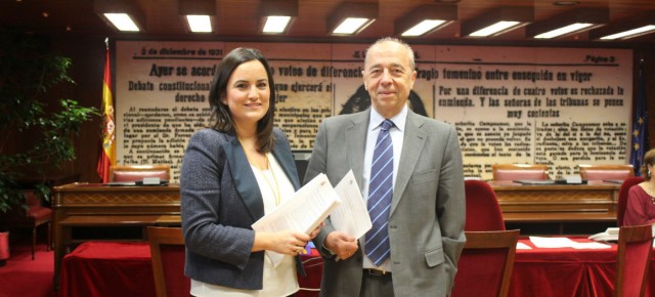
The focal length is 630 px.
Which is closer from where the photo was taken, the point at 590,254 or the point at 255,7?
the point at 590,254

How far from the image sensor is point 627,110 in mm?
9414

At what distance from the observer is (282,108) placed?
28.5 feet

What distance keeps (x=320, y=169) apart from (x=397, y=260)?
41cm

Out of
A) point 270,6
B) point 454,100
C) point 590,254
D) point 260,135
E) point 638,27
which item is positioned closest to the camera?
point 260,135

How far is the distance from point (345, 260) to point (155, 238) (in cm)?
108

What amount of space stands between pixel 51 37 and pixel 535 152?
7.00 meters

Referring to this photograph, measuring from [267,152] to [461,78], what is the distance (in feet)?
24.1

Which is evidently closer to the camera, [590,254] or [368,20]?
[590,254]

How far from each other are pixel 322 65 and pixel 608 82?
14.2 feet

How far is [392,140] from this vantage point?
7.15 feet

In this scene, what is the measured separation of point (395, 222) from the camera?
2.05 m

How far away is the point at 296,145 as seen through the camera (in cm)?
872

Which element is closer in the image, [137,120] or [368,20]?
[368,20]

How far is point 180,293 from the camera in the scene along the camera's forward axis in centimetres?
283

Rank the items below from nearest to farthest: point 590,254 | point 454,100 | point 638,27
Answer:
point 590,254 < point 638,27 < point 454,100

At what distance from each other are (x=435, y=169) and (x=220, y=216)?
735 mm

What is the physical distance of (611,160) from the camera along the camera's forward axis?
9.38 metres

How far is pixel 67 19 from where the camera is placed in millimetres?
7402

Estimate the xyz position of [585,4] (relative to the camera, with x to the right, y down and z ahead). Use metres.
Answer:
(2.73, -1.52, 6.60)

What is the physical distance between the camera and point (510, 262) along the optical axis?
2.98m

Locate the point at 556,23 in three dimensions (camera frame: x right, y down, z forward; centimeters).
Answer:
(264, -145, 722)

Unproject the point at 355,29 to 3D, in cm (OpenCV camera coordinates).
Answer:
(32, -136, 716)
